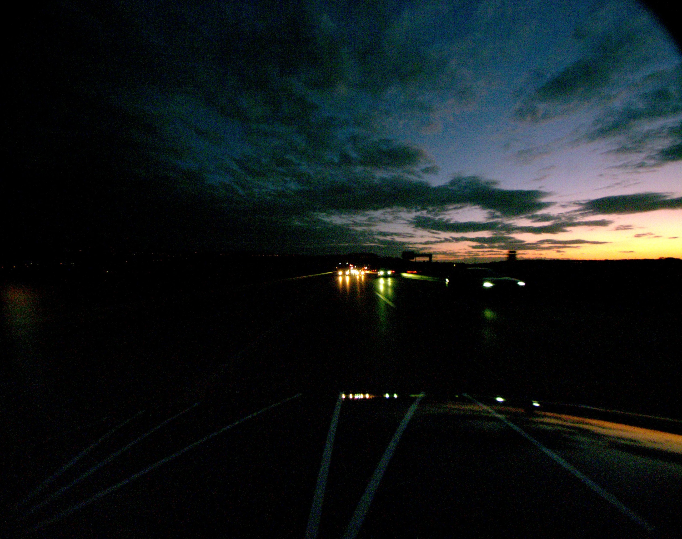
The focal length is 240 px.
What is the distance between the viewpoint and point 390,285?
76.0 ft

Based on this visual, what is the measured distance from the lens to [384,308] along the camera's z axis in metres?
9.99

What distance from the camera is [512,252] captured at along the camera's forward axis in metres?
43.9

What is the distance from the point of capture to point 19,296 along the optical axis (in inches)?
826

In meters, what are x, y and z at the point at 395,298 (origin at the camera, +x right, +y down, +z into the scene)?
(2.91, 1.41, 12.98)

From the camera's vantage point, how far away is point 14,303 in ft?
63.4

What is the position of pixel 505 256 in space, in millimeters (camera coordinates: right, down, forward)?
(30255, -2827, 44295)

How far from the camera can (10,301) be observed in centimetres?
1935

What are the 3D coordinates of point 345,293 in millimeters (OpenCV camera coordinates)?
(183, 1464, 16864)

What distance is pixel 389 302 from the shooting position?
11.8 metres

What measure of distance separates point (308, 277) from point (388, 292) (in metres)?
25.8

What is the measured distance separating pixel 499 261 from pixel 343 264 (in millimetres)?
35705

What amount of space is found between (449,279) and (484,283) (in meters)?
2.06

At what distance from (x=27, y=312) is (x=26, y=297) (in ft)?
24.3

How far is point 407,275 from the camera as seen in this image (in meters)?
38.8

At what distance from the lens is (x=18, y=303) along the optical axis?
63.3ft

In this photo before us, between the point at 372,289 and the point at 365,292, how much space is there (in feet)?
7.33
